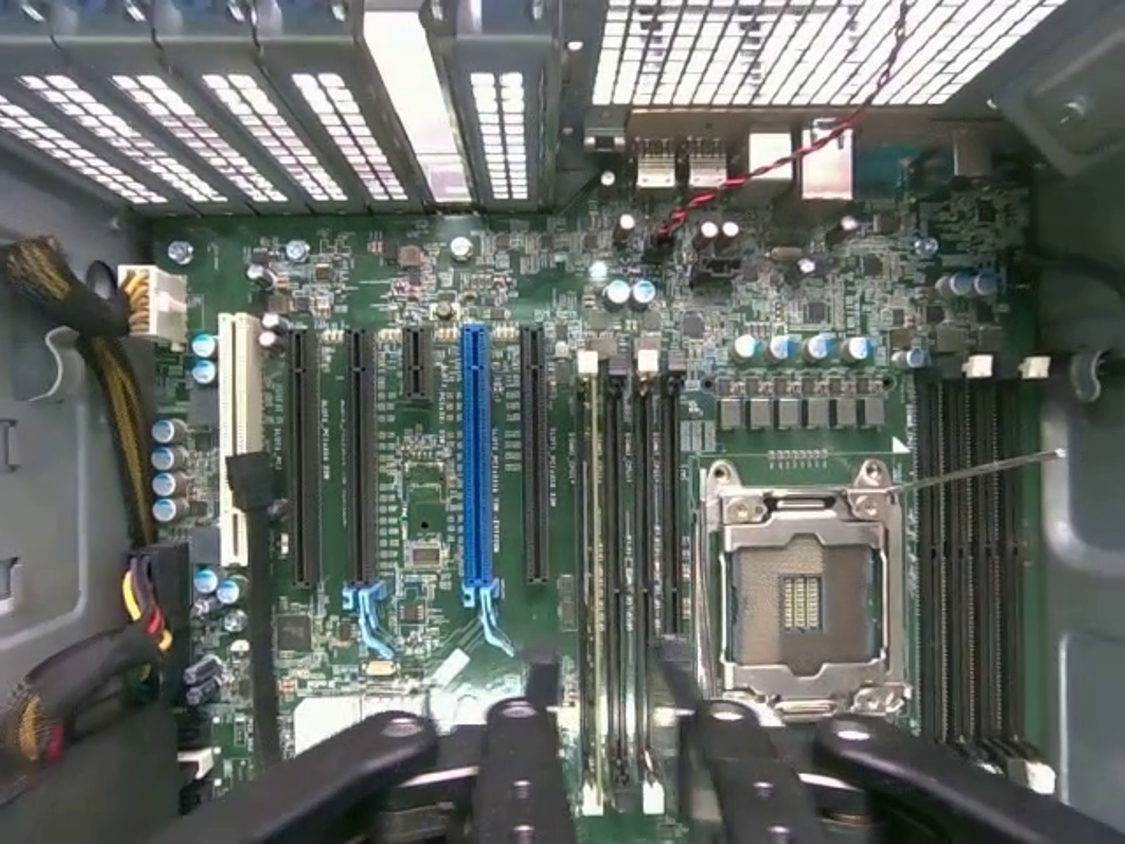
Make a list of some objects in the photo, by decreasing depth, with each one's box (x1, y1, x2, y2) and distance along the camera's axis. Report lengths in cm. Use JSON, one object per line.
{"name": "black PCIe slot", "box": [997, 382, 1027, 738], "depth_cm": 25.0}
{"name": "black PCIe slot", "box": [942, 380, 981, 746], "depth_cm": 25.0}
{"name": "silver CPU socket", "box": [707, 459, 909, 721], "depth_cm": 25.0}
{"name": "green motherboard", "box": [155, 183, 1037, 842], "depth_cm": 24.9}
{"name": "black PCIe slot", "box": [916, 378, 949, 742], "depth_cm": 24.9}
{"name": "black PCIe slot", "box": [659, 373, 684, 635], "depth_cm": 24.9}
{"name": "black PCIe slot", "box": [601, 373, 631, 786], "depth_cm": 24.8}
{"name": "black PCIe slot", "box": [633, 380, 657, 761], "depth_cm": 24.8}
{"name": "blue capacitor", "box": [803, 332, 835, 364], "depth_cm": 24.5}
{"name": "blue capacitor", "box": [766, 334, 800, 364], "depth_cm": 24.5}
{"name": "blue PCIe slot", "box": [461, 325, 494, 607], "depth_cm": 24.3}
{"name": "black RAM slot", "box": [403, 325, 434, 403], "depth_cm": 24.2}
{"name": "black PCIe slot", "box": [520, 325, 550, 584], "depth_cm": 24.1}
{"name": "black PCIe slot", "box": [345, 329, 378, 584], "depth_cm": 24.1}
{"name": "black PCIe slot", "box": [285, 329, 322, 586], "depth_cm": 24.0}
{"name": "blue capacitor", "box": [190, 360, 218, 385], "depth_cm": 23.9}
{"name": "blue capacitor", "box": [190, 332, 218, 359], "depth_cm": 23.9}
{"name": "blue capacitor", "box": [193, 568, 220, 596], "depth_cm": 23.8}
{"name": "white PCI slot", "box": [218, 313, 264, 566], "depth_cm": 23.4}

